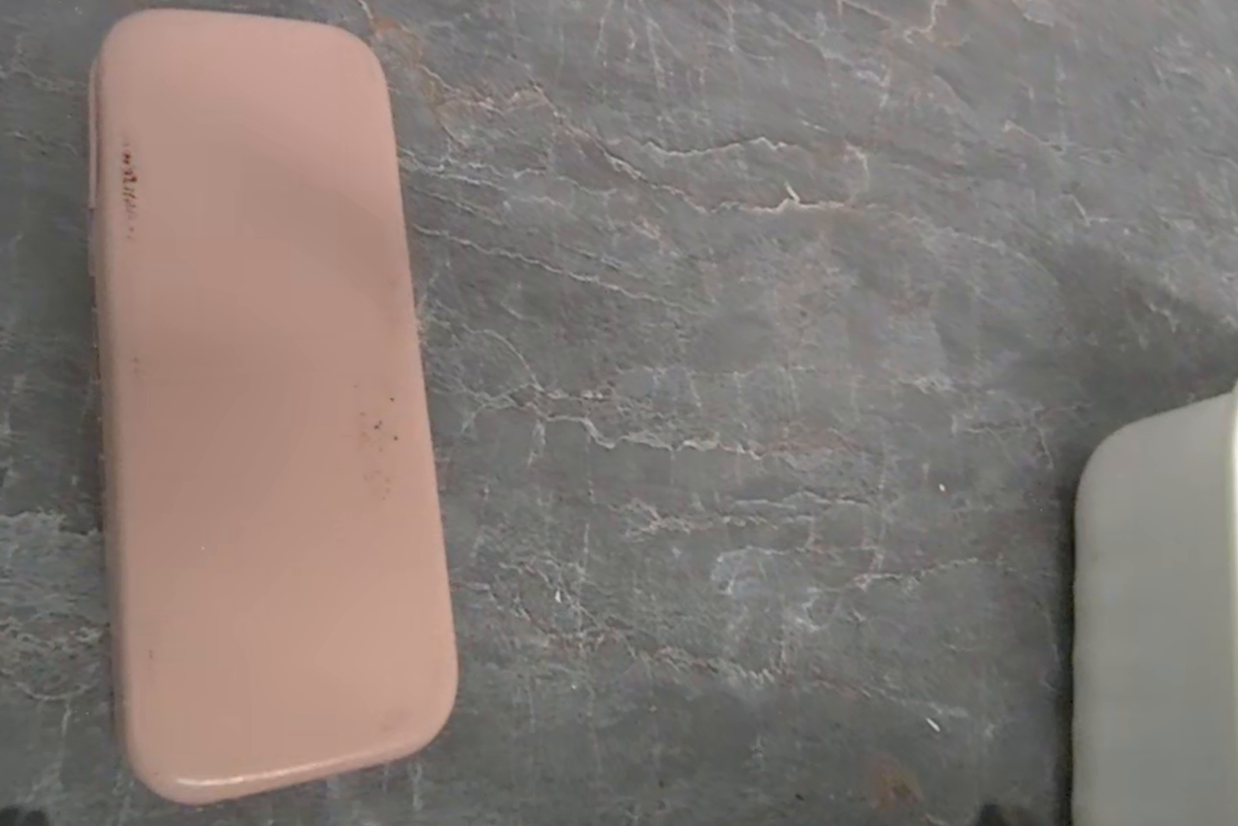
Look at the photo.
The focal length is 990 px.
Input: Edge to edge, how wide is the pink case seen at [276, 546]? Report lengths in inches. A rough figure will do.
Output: 3
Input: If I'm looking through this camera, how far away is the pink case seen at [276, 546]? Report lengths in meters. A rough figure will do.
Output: 0.21
